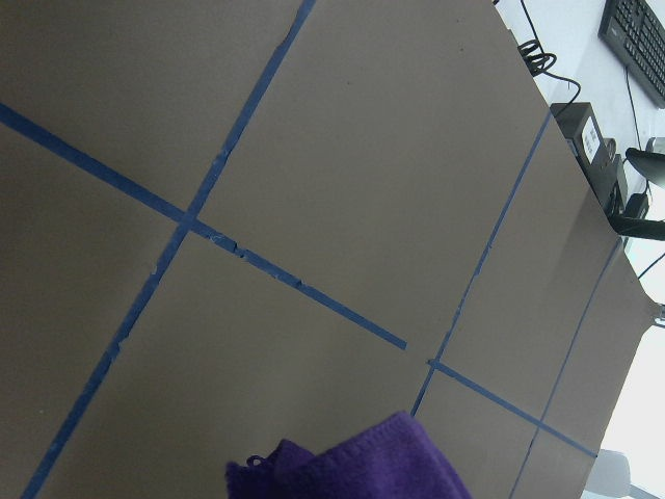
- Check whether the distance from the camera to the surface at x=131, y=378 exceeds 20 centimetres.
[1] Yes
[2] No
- 1
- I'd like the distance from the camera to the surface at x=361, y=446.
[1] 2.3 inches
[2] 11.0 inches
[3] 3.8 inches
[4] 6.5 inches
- 4
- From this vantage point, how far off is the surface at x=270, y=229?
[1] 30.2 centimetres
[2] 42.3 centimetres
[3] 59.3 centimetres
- 2
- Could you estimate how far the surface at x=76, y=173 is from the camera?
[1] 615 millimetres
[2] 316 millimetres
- 2
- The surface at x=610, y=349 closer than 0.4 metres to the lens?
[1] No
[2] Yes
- 1
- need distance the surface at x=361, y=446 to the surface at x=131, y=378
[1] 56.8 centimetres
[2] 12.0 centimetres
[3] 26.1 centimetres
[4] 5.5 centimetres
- 3
